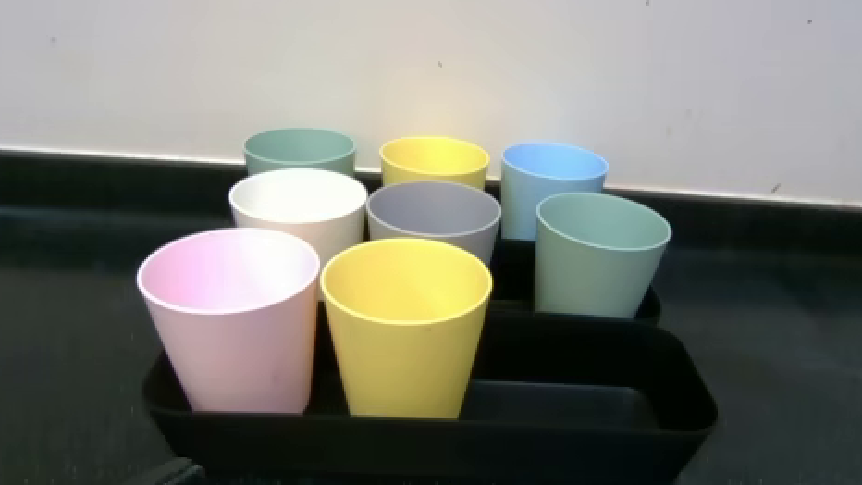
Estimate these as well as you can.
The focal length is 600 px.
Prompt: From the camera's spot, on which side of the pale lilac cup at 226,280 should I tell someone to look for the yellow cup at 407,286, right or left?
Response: Right.

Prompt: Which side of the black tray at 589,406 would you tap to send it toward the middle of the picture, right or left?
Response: Right.

